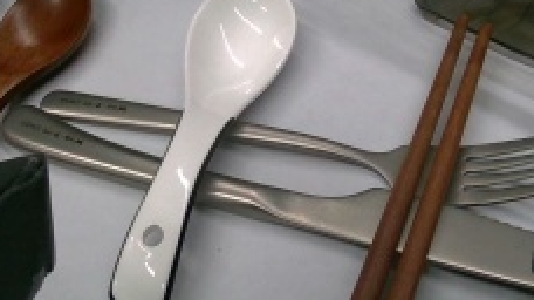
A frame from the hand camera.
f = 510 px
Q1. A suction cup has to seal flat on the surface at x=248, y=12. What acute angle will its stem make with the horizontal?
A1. Approx. 75°.

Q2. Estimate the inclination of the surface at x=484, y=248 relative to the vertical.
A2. Approx. 87°.

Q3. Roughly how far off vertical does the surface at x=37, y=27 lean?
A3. Approx. 78°.

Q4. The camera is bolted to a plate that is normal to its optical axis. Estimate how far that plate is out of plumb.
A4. Approx. 51°.

